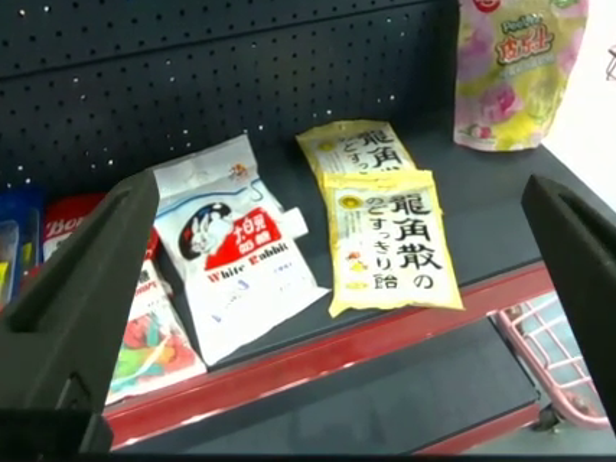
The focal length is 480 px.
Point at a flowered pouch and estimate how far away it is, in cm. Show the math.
Pixel: (521, 20)
Edge pixels: (457, 67), (570, 70)
Size in the image = √((570 − 457)² + (70 − 67)²) = 113 px
Real size ≈ 14.5 cm
Depth = focal length × real size / size in the image = 480 × 14.5 / 113 = 61.6 cm
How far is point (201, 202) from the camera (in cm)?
51.3
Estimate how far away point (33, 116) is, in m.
0.508
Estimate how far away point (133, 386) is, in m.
0.422
